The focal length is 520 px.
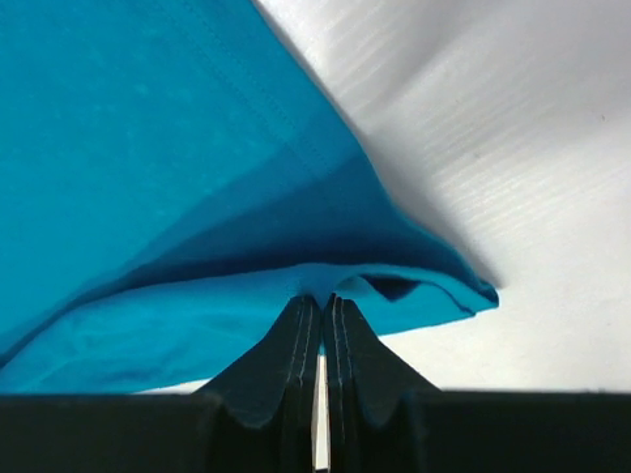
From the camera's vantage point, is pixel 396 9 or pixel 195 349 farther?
pixel 195 349

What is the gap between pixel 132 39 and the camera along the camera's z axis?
138mm

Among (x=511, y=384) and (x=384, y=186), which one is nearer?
(x=384, y=186)

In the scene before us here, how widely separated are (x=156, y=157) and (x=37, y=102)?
3.9cm

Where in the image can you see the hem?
(340, 276)

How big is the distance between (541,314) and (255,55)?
17.3 cm

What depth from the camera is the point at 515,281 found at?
0.694 ft

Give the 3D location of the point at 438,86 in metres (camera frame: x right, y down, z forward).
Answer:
(0.033, -0.041, 0.139)

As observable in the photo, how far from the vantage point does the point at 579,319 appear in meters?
0.232

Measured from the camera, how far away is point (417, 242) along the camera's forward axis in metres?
0.191

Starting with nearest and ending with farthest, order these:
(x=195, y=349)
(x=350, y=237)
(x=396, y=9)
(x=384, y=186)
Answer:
1. (x=396, y=9)
2. (x=384, y=186)
3. (x=350, y=237)
4. (x=195, y=349)

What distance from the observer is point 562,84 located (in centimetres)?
13.4

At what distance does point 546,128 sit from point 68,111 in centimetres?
14.5

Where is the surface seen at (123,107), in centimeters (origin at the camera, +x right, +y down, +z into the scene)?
(-5.9, -4.0, 15.9)

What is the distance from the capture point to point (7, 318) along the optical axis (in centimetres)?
29.5

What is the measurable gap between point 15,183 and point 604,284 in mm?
234

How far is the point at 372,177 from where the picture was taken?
6.60 inches

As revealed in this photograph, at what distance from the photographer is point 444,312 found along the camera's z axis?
22.8 centimetres
